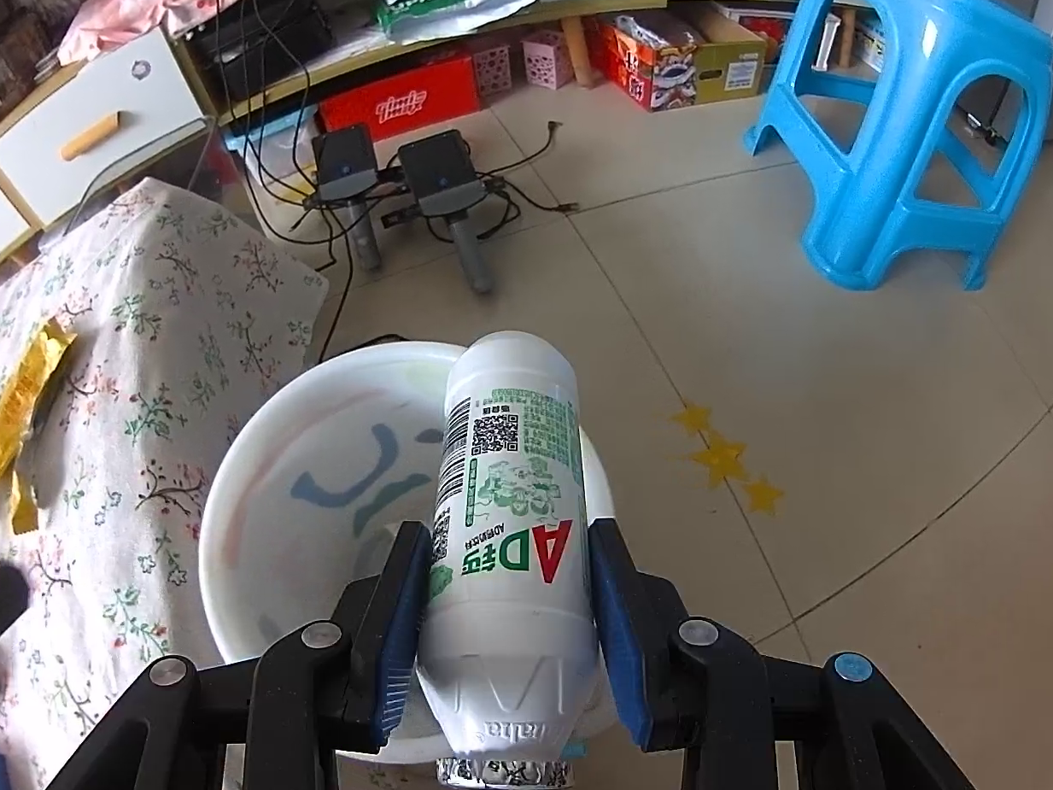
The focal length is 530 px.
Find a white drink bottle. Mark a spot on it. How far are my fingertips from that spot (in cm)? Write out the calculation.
Where the fingertips would meet: at (514, 547), depth ~ 12.9 cm
White drink bottle: at (508, 635), depth ~ 8.7 cm
Forward = object depth - fingertip depth = 8.7 - 12.9 = -4.2 cm
Right of the fingertips ~ -0.1 cm
Down from the fingertips ~ 0.5 cm
Distance = sqrt(forward**2 + right**2 + down**2) = sqrt((-4.2)**2 + (-0.1)**2 + 0.5**2) = 4.2 cm
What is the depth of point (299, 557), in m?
0.283
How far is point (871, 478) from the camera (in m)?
0.500
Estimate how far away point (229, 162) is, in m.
0.603
